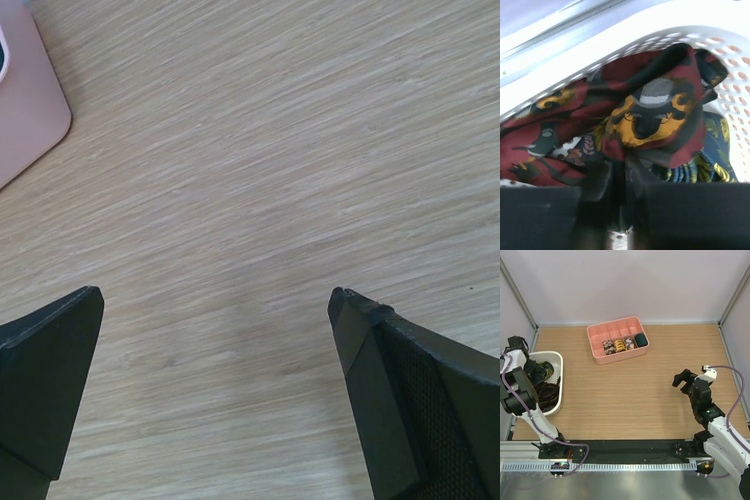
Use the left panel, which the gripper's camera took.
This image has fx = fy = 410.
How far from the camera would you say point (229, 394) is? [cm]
25.1 centimetres from the camera.

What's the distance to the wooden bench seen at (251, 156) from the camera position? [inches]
It's about 11.6 inches away.

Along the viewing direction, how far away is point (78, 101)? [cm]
Depth: 37.9 centimetres.

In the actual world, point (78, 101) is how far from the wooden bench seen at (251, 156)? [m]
roughly 0.199 metres

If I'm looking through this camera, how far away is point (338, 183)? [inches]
It's about 10.5 inches away.

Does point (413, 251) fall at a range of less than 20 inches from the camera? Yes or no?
Yes.

